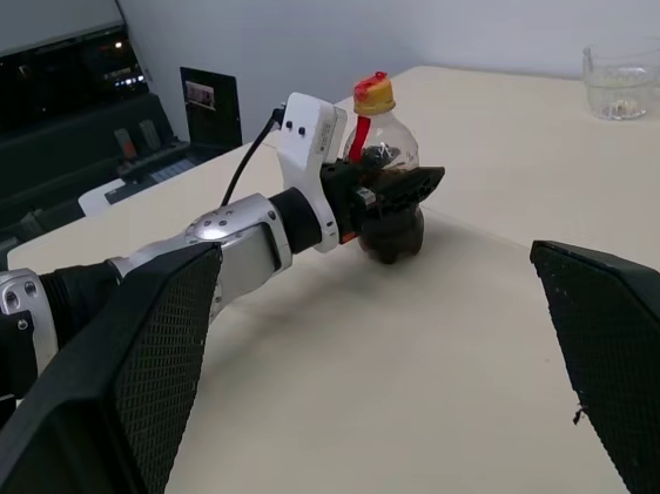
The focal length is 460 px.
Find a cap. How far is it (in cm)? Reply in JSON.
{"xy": [374, 92], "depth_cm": 33.6}
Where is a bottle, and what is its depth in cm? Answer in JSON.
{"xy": [381, 144], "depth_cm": 35.9}
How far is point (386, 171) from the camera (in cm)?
36.1
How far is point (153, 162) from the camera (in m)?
1.05
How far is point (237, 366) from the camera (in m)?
0.34
